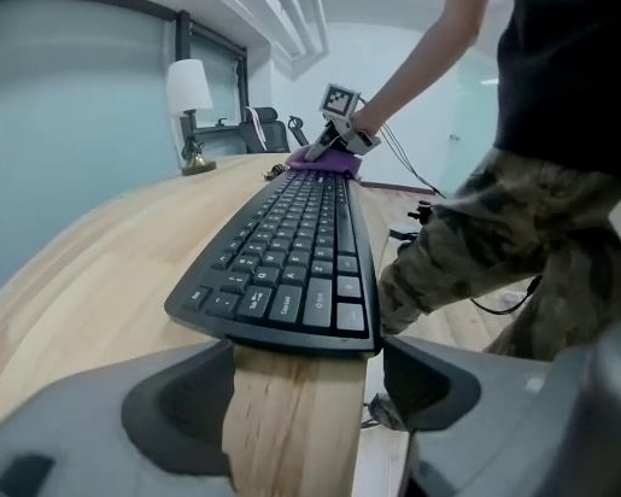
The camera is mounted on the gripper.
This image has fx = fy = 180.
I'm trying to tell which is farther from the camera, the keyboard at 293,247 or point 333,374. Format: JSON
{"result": "keyboard at 293,247"}

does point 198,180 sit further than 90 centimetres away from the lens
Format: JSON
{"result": false}

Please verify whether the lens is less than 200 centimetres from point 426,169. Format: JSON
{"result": false}

